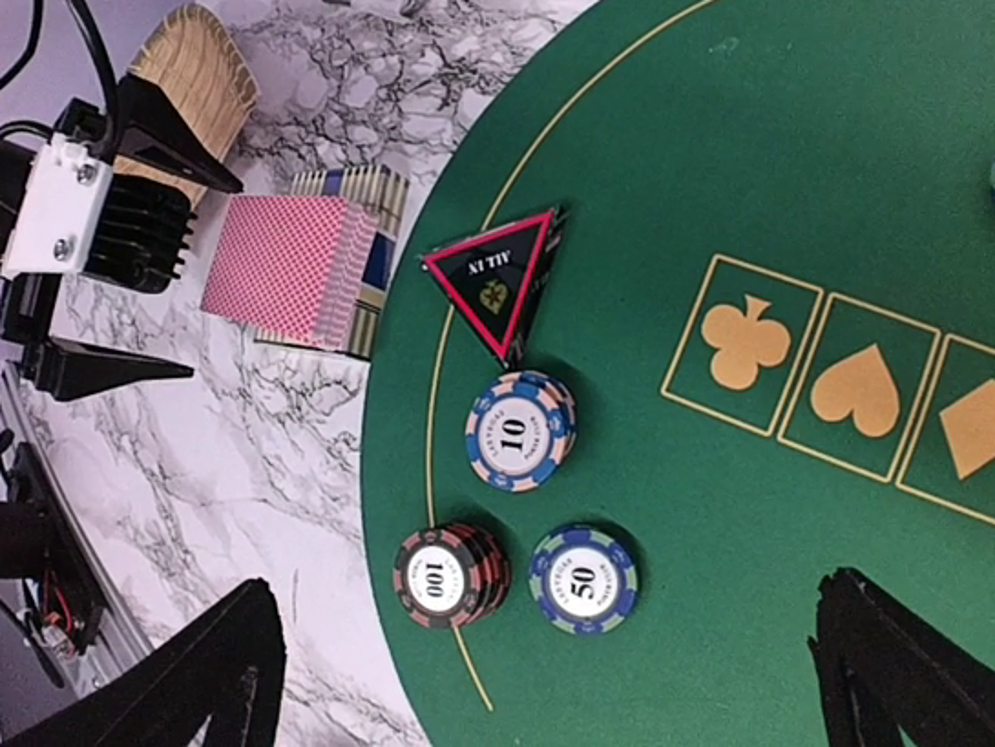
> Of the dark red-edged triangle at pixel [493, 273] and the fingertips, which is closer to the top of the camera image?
The dark red-edged triangle at pixel [493, 273].
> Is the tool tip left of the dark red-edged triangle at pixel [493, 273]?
No.
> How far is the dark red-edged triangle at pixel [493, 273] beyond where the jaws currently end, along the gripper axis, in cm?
17.0 centimeters.
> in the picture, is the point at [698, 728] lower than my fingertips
Yes.
